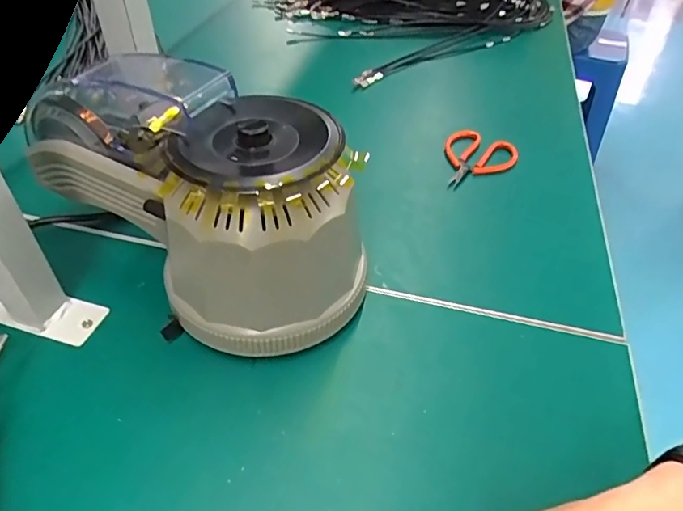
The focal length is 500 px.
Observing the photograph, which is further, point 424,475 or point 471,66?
point 471,66

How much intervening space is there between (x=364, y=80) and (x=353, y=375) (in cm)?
49.4

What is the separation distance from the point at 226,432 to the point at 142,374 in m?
0.079

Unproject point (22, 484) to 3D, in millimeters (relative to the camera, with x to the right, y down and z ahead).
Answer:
(-195, 140, 303)

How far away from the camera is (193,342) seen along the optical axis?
37.5 cm

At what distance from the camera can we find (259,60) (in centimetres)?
88.6

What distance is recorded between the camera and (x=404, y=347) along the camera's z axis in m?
0.391

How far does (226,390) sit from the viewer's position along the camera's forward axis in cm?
35.3

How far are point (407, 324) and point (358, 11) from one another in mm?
680

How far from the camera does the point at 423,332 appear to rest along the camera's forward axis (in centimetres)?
40.0

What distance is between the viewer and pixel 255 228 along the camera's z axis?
0.310 meters

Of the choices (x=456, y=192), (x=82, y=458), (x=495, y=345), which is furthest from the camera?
(x=456, y=192)

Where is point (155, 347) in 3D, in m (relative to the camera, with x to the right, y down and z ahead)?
(-0.140, 0.069, 0.374)

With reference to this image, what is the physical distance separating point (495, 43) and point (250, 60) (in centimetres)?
43.3

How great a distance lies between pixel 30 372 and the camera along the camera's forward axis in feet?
1.174

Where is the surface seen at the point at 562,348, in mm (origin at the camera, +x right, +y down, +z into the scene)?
(175, 73, 393)

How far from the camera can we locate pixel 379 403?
356 millimetres

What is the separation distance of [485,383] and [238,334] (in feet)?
0.618

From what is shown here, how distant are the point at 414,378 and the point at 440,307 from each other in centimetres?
6.9

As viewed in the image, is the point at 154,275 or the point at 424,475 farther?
the point at 154,275

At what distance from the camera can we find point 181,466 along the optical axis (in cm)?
31.7

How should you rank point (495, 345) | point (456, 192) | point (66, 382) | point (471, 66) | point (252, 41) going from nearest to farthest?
point (66, 382) < point (495, 345) < point (456, 192) < point (471, 66) < point (252, 41)

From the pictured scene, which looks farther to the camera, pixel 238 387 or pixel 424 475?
pixel 238 387
